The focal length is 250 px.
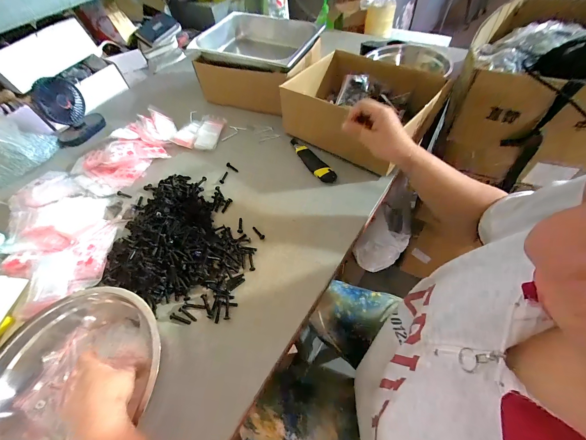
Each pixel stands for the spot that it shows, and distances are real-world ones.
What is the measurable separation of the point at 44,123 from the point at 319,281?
1007mm

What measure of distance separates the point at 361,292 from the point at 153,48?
4.292 ft

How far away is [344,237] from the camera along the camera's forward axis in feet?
1.685

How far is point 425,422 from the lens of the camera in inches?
9.22

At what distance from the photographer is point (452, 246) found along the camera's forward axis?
3.478 ft

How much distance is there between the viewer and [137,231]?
20.61 inches

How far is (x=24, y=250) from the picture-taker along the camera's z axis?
51.8cm

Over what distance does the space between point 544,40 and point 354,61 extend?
42.5cm

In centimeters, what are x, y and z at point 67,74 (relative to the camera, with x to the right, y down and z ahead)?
(-77.4, -50.0, 87.6)

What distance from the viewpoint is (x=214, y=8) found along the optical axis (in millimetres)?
1335

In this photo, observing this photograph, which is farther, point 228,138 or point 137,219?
point 228,138

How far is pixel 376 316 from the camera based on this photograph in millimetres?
563

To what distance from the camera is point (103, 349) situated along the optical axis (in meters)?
0.414

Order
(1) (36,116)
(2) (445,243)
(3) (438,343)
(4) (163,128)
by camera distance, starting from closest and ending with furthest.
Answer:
(3) (438,343) < (4) (163,128) < (1) (36,116) < (2) (445,243)

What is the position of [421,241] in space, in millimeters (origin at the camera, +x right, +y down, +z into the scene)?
(553, 91, 1095)

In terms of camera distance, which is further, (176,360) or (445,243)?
(445,243)

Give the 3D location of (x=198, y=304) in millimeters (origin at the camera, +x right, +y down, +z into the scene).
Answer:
(-169, 151, 455)

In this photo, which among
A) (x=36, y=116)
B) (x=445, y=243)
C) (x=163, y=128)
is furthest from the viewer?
(x=445, y=243)

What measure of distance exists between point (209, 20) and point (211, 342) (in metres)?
1.722

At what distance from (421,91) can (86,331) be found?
89.4cm

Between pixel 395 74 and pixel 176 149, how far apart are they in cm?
60.5

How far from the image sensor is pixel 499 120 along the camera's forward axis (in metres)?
0.553

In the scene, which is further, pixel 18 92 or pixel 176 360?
pixel 18 92
